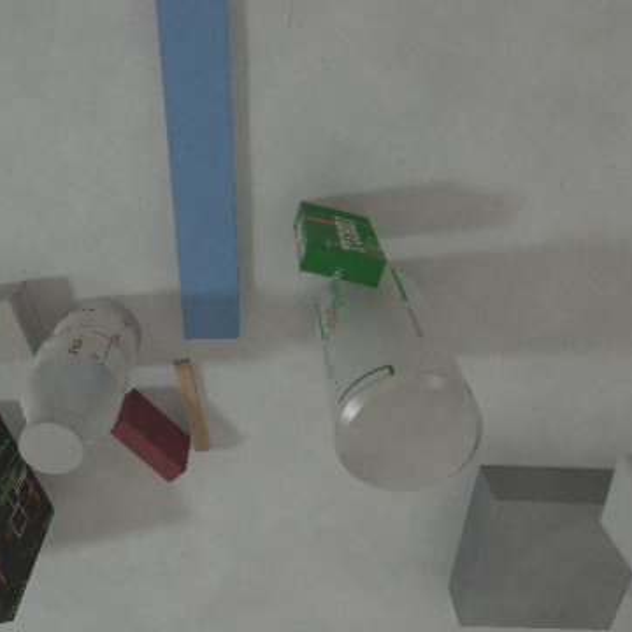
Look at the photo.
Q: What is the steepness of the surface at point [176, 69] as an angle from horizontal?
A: ~0 deg
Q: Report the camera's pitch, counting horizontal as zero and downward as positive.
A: ~62 deg
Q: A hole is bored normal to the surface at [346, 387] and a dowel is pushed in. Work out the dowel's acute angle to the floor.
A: ~0 deg
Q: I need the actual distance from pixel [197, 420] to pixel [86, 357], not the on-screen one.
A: ~11.4 centimetres
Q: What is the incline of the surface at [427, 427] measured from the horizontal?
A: ~0 deg
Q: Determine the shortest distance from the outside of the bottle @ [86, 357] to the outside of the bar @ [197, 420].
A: ~2.3 centimetres
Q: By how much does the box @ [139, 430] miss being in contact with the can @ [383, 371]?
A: ~11.3 centimetres
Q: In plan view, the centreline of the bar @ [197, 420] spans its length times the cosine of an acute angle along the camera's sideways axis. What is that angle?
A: ~83 deg
